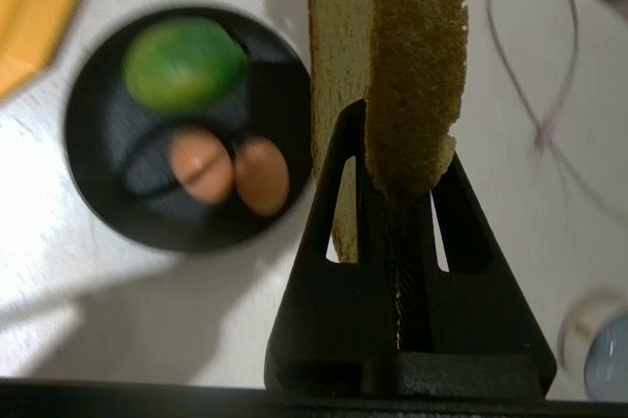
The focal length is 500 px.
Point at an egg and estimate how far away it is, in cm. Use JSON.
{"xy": [260, 165], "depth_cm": 40.1}
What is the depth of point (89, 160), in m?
0.38
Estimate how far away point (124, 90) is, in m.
0.39
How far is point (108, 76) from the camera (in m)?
0.38
